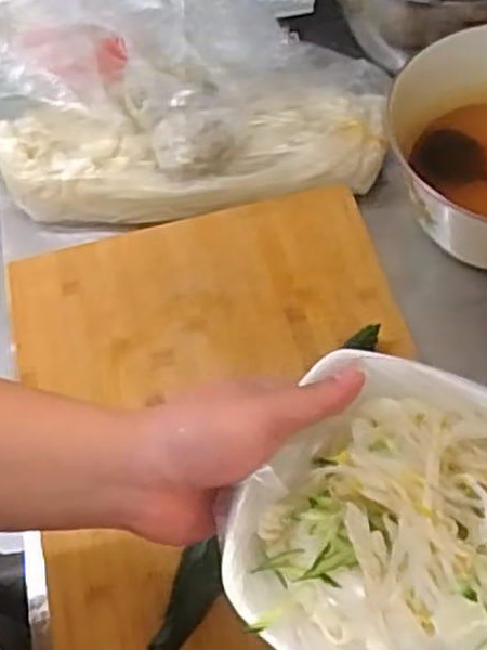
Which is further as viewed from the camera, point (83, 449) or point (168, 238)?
point (168, 238)

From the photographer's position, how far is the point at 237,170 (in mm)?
718

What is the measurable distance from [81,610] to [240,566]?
20.4 cm

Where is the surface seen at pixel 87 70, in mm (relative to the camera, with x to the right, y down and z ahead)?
(-138, -225, 731)

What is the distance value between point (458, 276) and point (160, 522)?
392 mm

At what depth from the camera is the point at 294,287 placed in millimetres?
666

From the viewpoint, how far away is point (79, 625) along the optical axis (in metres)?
0.545

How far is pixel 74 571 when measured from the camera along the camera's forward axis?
56.3 centimetres

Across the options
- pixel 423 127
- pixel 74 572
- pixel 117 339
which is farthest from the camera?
pixel 423 127

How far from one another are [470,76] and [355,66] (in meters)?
0.098

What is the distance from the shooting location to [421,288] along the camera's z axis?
71.6 centimetres

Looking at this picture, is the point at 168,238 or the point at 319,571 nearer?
the point at 319,571

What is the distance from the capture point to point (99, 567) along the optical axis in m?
0.563

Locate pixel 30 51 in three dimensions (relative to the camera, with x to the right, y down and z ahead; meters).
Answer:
(-0.184, -0.238, 0.720)

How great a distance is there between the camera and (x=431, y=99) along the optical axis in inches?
27.97

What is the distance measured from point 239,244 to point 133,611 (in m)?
0.299

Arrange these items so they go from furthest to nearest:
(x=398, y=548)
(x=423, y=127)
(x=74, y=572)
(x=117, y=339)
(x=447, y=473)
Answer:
(x=423, y=127) → (x=117, y=339) → (x=74, y=572) → (x=447, y=473) → (x=398, y=548)

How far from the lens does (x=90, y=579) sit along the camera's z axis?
560 mm

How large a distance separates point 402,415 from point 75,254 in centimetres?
36.6

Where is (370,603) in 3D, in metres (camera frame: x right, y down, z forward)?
(0.055, 0.121, 0.356)

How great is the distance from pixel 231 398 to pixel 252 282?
0.888 ft

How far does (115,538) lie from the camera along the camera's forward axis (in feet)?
1.870
